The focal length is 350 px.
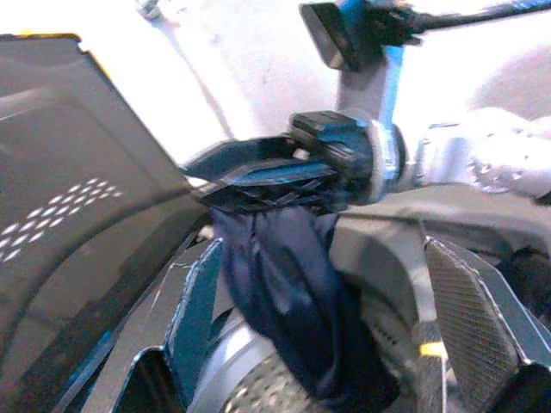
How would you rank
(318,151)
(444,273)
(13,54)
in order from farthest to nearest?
(13,54) > (318,151) > (444,273)

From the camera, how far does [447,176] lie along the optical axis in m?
0.24

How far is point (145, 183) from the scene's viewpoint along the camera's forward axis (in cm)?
41.1

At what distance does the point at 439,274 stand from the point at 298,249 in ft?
0.98

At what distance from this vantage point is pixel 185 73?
2.173 feet

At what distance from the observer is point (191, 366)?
0.257 ft

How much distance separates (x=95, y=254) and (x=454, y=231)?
0.36 metres

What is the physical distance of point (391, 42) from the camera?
0.637ft

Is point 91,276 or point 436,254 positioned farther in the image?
point 91,276

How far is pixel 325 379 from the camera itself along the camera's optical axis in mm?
433

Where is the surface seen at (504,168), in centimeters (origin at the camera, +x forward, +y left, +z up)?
(23.0, -15.0, 2.5)

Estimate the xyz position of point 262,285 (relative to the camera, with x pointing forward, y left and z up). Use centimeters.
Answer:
(41.2, 1.8, -9.4)

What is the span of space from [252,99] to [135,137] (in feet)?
1.27

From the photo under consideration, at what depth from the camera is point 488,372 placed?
0.236ft

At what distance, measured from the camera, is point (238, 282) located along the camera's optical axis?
1.386ft

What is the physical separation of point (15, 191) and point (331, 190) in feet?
0.92

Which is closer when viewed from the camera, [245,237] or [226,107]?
[245,237]

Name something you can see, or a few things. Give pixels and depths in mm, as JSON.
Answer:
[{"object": "dark navy garment", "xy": [293, 301], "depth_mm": 402}]
